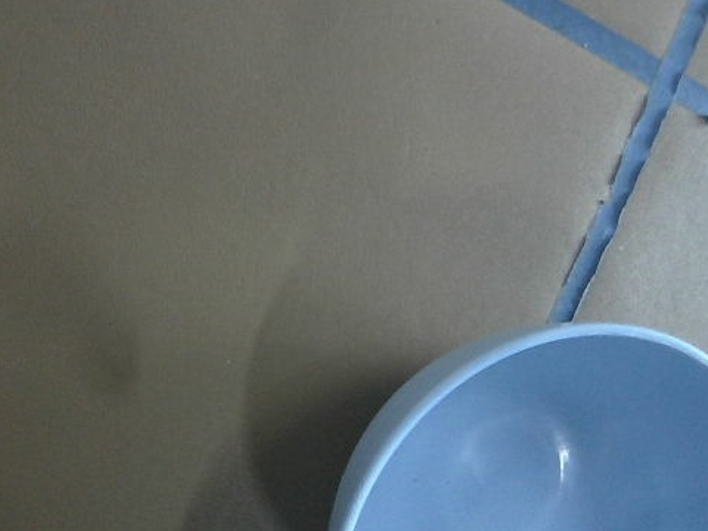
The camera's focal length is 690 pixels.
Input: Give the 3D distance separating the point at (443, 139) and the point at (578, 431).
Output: 10.3 centimetres
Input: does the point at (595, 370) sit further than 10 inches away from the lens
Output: No
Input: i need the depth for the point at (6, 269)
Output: 19.3 centimetres
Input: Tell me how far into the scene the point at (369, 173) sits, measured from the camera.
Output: 21.5 centimetres
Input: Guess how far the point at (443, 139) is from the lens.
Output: 22.0 centimetres
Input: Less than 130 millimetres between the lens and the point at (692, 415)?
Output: No
